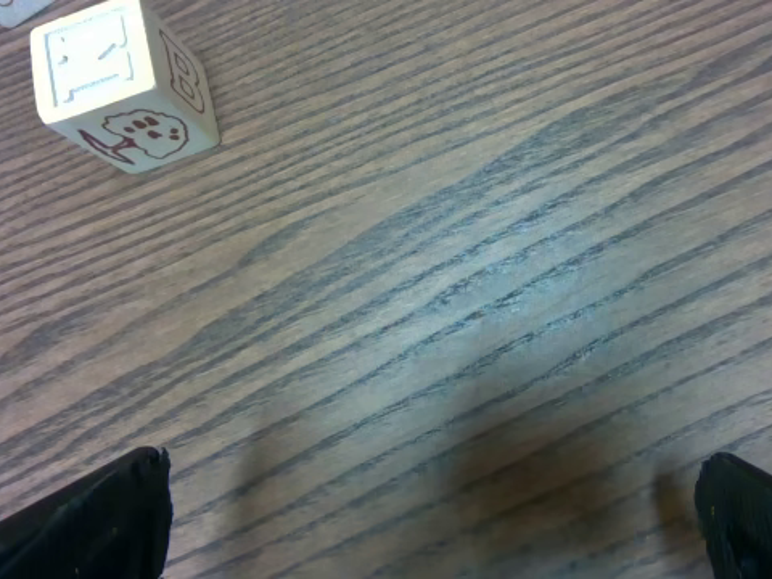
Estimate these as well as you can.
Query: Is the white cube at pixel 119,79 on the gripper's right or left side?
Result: left
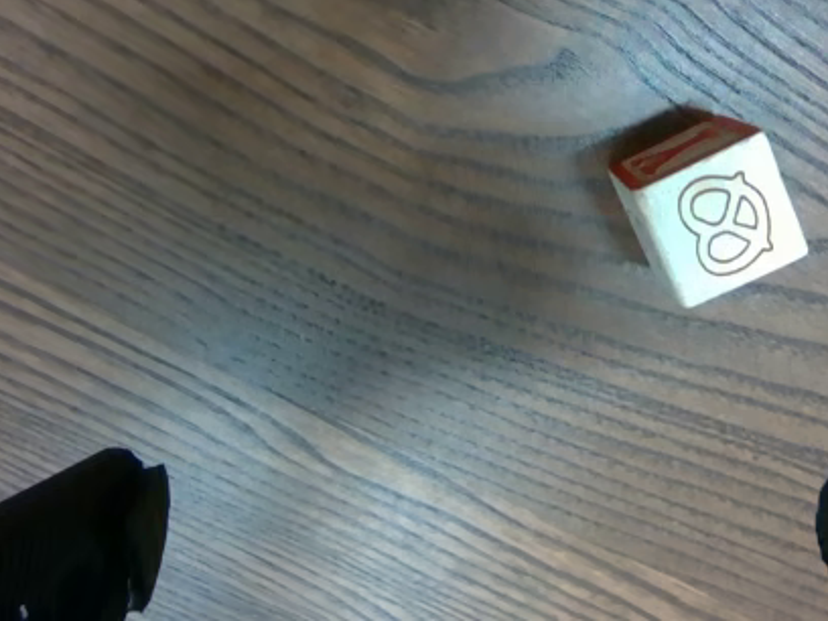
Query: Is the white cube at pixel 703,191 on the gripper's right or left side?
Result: right
